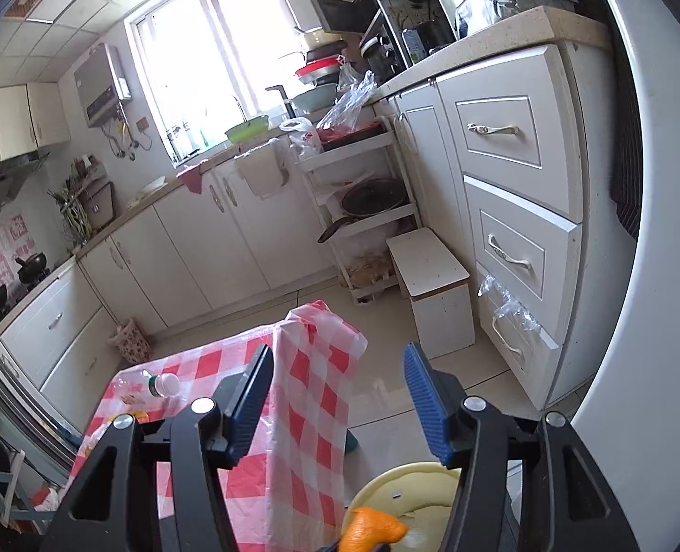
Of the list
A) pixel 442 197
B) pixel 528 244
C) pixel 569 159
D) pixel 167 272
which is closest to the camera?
pixel 569 159

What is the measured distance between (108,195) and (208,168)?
1122 millimetres

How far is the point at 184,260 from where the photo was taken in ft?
4.245

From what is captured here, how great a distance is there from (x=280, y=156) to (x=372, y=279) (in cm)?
61.2

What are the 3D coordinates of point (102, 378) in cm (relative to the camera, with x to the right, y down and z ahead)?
(-137.3, 59.0, 114.1)

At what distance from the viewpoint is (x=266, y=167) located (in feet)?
3.335

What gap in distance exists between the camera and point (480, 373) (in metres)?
0.705

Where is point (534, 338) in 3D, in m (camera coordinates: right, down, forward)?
(0.366, 0.116, 0.439)

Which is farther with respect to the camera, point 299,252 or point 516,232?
point 299,252

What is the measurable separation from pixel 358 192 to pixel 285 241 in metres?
0.410

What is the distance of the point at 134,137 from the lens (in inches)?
54.30

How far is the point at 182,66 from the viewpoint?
1296 mm

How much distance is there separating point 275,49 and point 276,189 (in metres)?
1.109

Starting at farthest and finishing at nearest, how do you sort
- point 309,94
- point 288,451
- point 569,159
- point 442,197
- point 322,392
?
point 309,94 > point 442,197 > point 322,392 > point 288,451 > point 569,159

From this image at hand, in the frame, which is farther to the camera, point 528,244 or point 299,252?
point 299,252

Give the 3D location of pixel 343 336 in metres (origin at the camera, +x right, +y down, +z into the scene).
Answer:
(0.007, 0.137, 0.640)

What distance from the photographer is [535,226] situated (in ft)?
1.159

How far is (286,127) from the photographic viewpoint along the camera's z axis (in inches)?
37.68

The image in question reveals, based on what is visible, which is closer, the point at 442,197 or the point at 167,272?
the point at 442,197

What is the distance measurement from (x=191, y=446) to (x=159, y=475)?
383 millimetres

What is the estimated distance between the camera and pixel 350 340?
0.650 metres

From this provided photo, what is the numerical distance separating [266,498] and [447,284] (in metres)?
0.627

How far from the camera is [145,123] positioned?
136.0 cm
